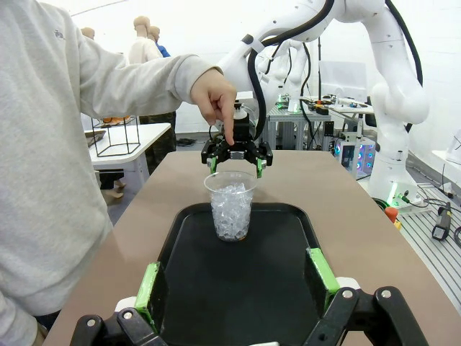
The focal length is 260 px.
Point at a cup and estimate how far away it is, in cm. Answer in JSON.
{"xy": [231, 219], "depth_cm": 43.2}
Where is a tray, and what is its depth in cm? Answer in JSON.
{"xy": [239, 293], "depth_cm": 35.0}
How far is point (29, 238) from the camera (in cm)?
30.2
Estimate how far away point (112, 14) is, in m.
3.15
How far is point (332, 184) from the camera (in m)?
0.67
